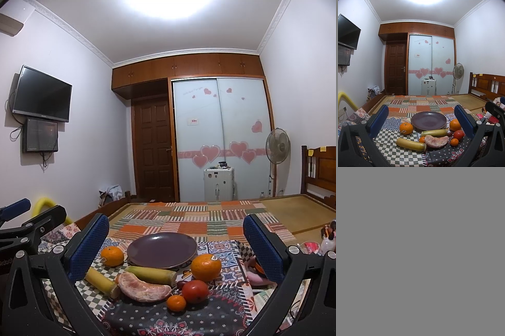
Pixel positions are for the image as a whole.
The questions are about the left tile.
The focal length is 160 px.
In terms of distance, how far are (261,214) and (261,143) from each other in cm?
140.3

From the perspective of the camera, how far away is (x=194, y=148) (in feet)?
7.433

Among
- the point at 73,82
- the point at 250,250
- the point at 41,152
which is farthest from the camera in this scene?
the point at 73,82

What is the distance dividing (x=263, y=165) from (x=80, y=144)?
2.477m

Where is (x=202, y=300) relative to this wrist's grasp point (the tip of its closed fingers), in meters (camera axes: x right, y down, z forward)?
(0.052, 0.194, 0.079)

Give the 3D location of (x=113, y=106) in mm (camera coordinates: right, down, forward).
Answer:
(-951, -1064, 2513)

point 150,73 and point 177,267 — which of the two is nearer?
point 177,267

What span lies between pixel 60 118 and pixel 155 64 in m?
1.756

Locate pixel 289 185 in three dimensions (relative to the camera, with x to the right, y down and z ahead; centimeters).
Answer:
(154.8, 20.9, 160.3)

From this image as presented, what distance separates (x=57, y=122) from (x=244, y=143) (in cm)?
236.5

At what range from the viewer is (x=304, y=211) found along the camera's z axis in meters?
0.853

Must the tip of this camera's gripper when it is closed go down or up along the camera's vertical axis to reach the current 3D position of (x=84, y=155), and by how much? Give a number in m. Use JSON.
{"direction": "up", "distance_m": 0.205}

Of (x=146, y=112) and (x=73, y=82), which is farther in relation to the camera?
(x=146, y=112)

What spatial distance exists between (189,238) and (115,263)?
226 mm

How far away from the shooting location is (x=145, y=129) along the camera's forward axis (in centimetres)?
300.0

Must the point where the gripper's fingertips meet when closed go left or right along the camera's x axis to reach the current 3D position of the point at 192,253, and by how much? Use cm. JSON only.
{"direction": "right", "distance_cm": 5.2}

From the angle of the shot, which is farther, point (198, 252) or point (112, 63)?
point (112, 63)

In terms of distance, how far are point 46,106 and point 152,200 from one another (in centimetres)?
240.5

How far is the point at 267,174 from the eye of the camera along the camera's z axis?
6.630 ft

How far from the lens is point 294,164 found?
145.4 cm

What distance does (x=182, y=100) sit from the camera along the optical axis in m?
2.247

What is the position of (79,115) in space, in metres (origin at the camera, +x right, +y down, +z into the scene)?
(-1.094, -0.639, 1.681)

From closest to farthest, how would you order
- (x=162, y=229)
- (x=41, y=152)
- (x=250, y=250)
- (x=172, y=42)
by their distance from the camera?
(x=250, y=250) < (x=162, y=229) < (x=41, y=152) < (x=172, y=42)

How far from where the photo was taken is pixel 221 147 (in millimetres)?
2171

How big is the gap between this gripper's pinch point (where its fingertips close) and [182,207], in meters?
1.305

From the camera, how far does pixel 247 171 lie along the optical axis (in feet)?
6.880

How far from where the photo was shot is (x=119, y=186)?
222.6 centimetres
